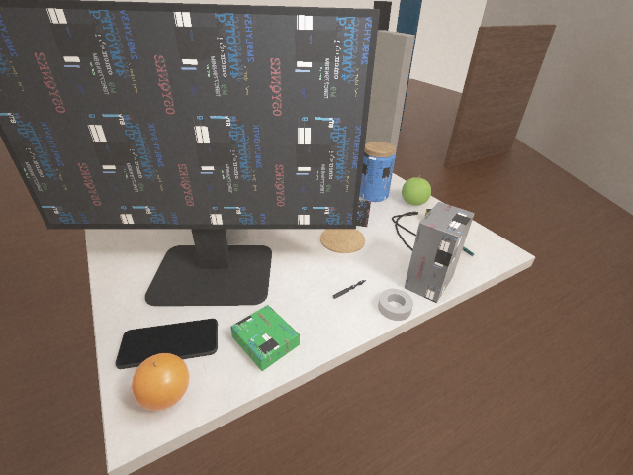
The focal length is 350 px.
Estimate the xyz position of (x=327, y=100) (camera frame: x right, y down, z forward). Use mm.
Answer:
(16, -196, 502)

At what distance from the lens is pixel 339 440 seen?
123.4 cm

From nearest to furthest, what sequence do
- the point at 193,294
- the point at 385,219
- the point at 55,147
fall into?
the point at 55,147, the point at 193,294, the point at 385,219

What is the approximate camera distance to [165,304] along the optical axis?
2.019ft

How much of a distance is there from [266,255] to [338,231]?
188mm

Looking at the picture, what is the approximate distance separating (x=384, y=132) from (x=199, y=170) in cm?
184.7

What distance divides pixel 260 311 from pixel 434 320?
1329 millimetres

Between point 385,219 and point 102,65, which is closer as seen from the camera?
point 102,65

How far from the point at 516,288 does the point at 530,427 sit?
792 mm

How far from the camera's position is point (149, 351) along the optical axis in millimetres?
534

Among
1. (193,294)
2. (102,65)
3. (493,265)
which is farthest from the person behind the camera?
(493,265)

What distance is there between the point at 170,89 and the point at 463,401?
1444 millimetres

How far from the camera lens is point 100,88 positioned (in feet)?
1.580

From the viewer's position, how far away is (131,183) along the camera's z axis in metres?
0.566

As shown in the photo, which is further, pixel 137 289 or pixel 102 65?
pixel 137 289

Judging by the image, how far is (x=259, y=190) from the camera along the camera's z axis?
58.2cm

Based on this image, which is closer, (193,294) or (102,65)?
(102,65)

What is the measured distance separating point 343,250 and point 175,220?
1.127 feet

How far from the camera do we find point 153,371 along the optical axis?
44.4cm

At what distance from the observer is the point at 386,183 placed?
91.0 centimetres

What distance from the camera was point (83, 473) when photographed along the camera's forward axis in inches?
44.56

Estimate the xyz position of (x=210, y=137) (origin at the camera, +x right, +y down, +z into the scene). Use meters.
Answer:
(-0.160, -0.151, 0.526)

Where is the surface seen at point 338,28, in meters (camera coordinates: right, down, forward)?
(0.029, -0.269, 0.450)
